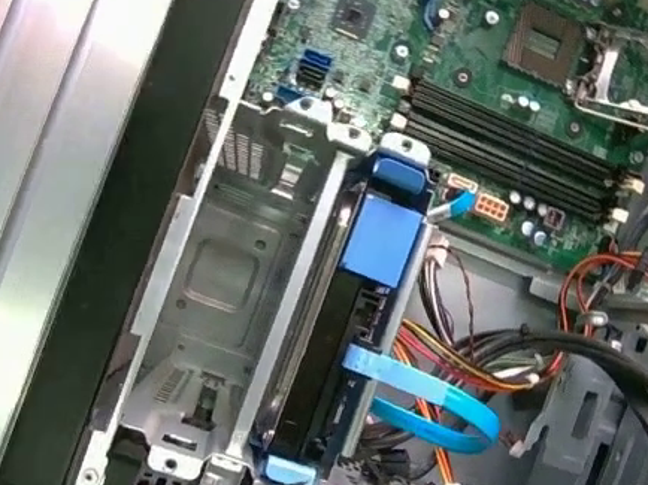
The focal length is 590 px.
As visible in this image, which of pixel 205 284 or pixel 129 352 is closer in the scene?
pixel 129 352

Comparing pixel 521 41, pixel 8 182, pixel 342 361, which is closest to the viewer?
pixel 342 361

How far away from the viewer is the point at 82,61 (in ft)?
1.131

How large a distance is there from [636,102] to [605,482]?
0.750 ft

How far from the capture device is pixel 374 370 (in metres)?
0.188

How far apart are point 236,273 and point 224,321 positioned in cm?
2.9

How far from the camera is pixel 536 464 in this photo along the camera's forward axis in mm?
348

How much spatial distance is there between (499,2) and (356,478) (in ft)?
0.936

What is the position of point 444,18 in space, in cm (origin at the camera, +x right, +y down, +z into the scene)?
(6.8, -12.6, 34.7)

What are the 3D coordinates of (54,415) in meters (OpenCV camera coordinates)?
(-0.078, 0.050, 0.166)

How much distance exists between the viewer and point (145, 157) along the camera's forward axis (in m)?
0.174

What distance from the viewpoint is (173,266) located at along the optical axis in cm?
18.0

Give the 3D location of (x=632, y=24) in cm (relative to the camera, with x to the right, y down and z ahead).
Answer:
(18.8, -13.2, 37.1)

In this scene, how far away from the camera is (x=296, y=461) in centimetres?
19.1

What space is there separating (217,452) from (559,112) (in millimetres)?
288

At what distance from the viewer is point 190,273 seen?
0.342 meters

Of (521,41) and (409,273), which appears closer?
(409,273)

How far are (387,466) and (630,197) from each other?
0.209 meters

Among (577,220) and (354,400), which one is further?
(577,220)

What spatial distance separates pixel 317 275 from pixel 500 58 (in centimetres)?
22.2

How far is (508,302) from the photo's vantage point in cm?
36.4

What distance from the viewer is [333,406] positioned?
0.651 feet

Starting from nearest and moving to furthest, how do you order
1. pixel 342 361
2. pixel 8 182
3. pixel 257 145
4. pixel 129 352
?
1. pixel 129 352
2. pixel 342 361
3. pixel 257 145
4. pixel 8 182
